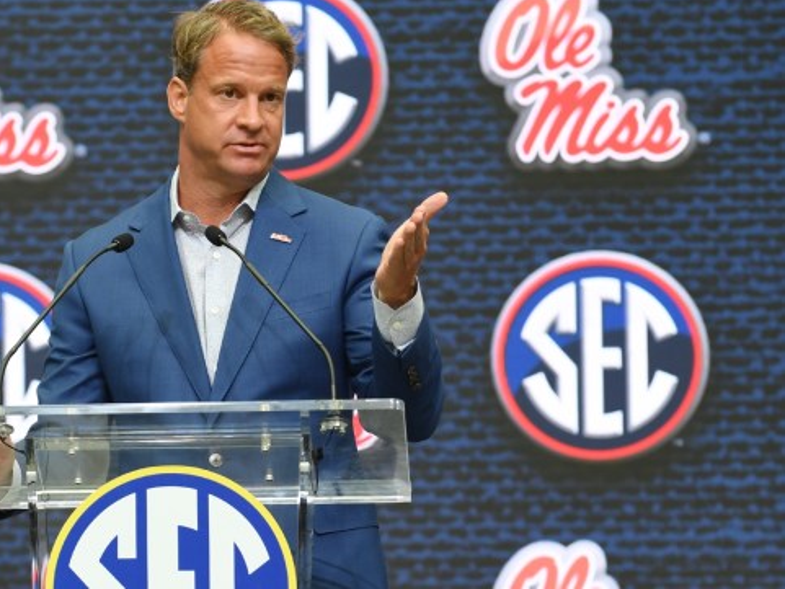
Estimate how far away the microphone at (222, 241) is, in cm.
680.1
